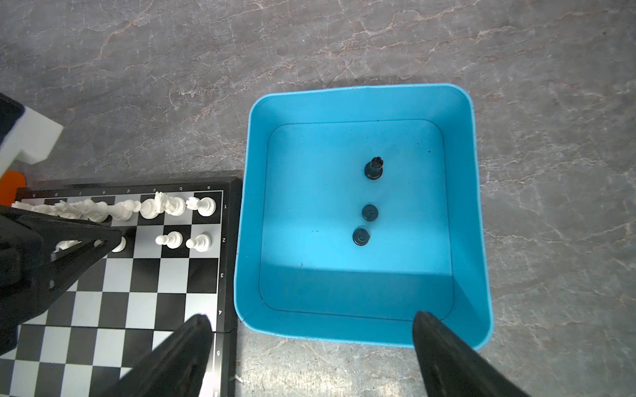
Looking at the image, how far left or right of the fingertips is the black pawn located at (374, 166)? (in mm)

right by 60 millimeters

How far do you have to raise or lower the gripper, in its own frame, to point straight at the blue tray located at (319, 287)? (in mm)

down by 83 millimeters

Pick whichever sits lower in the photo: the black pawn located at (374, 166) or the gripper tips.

the gripper tips

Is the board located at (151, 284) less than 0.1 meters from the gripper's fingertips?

nope

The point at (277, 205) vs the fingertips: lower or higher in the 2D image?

higher

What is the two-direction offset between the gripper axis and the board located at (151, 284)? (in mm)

left by 158 millimeters; down by 87 millimeters

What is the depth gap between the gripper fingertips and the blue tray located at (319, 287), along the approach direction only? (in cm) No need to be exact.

approximately 9 centimeters

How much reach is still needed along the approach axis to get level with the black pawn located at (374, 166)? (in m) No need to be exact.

approximately 0.13 meters

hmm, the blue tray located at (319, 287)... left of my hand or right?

right

